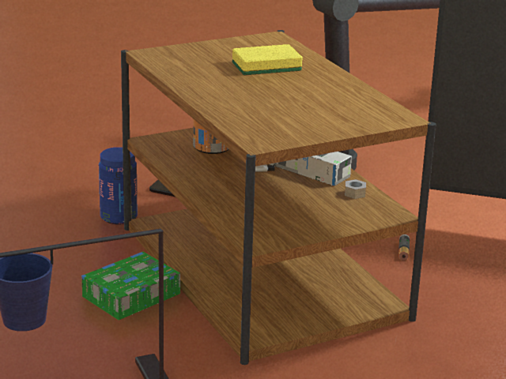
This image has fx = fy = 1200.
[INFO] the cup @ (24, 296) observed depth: 1.52 m
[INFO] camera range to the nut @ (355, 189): 1.88 m
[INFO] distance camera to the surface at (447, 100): 2.08 m
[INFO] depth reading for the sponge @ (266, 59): 1.92 m
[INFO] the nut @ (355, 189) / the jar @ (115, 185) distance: 0.47 m
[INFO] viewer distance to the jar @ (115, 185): 2.12 m
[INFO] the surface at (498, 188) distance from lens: 2.12 m
